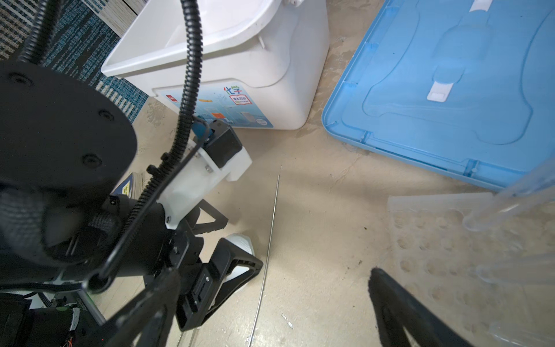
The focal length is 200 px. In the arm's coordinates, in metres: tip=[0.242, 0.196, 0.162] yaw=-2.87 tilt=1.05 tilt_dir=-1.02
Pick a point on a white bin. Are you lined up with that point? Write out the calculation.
White bin: pixel (266, 40)
Where the gripper would land if lowered vertically: (331, 285)
Gap right in the picture ≈ -0.003 m
Gap up in the picture ≈ 0.189 m
Picture right, in the arm's axes = (cos(yaw), sin(yaw)) = (cos(-2.87), sin(-2.87)) = (-0.963, -0.268)
Picture up, in the arm's axes = (-sin(yaw), cos(yaw)) = (0.268, -0.963)
Move = gap right × picture right + gap up × picture up = -0.003 × (-0.963, -0.268) + 0.189 × (0.268, -0.963) = (0.054, -0.181) m
Target = tip + move = (0.242, 0.196) + (0.054, -0.181) = (0.296, 0.015) m
Length of the move = √(0.054² + (-0.181)²) = 0.189 m
Lined up (within 0.02 m)? 0.189 ≥ 0.02, so no
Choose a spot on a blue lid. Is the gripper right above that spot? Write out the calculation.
Blue lid: pixel (442, 98)
Where the gripper would land if lowered vertically: (331, 285)
Gap right in the picture ≈ 0.160 m
Gap up in the picture ≈ 0.182 m
Picture right, in the arm's axes = (cos(yaw), sin(yaw)) = (cos(-2.87), sin(-2.87)) = (-0.963, -0.268)
Picture up, in the arm's axes = (-sin(yaw), cos(yaw)) = (0.268, -0.963)
Move = gap right × picture right + gap up × picture up = 0.160 × (-0.963, -0.268) + 0.182 × (0.268, -0.963) = (-0.105, -0.218) m
Target = tip + move = (0.242, 0.196) + (-0.105, -0.218) = (0.137, -0.022) m
Length of the move = √((-0.105)² + (-0.218)²) = 0.242 m
Lined up (within 0.02 m)? 0.242 ≥ 0.02, so no
